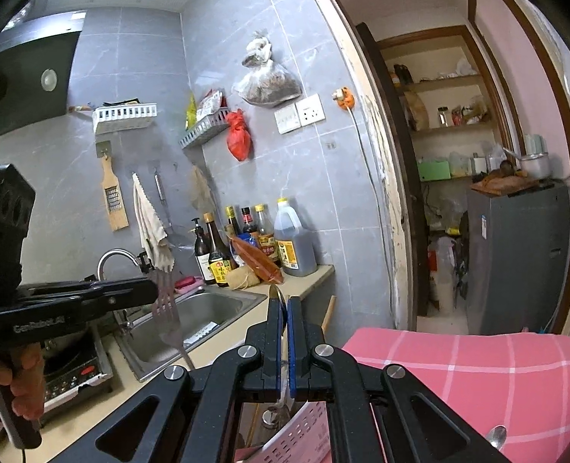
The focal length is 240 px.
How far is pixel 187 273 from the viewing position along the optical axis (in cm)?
90.1

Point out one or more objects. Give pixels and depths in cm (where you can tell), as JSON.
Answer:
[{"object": "induction cooker", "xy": [75, 365]}, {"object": "brass spoon", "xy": [277, 293]}, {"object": "fork", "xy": [168, 312], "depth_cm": 14.7}]

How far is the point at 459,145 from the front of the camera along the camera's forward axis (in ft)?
4.445

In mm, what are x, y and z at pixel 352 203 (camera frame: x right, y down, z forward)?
(198, -84, 667)

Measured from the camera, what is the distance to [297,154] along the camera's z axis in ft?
2.377

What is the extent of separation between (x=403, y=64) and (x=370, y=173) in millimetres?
1599

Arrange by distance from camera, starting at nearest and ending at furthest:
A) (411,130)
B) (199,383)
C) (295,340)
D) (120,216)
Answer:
(199,383)
(295,340)
(120,216)
(411,130)

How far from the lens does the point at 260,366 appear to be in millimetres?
72

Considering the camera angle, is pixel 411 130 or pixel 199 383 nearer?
pixel 199 383

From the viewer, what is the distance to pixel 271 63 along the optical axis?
59.8cm

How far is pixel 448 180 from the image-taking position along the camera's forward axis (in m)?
1.444

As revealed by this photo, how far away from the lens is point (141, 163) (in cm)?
77.3

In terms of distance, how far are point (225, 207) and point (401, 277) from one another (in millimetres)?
760

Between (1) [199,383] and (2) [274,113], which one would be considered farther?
(2) [274,113]

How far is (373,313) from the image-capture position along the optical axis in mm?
714

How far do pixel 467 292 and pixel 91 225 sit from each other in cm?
197.8

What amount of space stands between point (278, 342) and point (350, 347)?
0.344 m

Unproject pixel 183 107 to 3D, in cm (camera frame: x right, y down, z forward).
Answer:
(-47.2, -59.6, 92.3)
